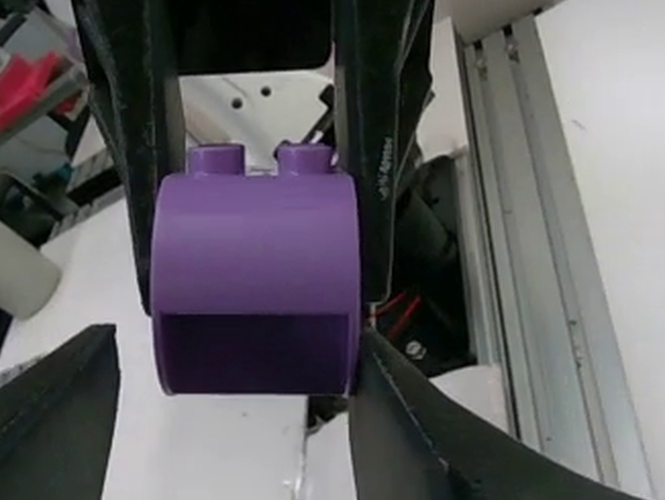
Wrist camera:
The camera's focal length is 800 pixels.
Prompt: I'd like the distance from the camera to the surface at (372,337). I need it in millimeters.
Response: about 135mm

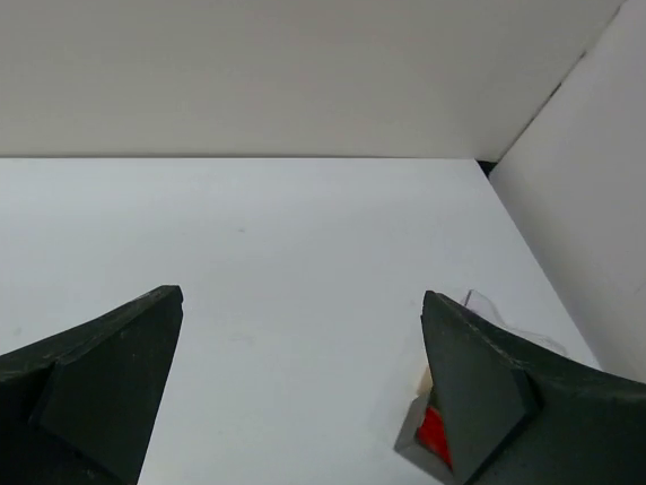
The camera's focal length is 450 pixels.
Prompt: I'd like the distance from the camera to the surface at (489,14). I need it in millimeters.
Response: about 634mm

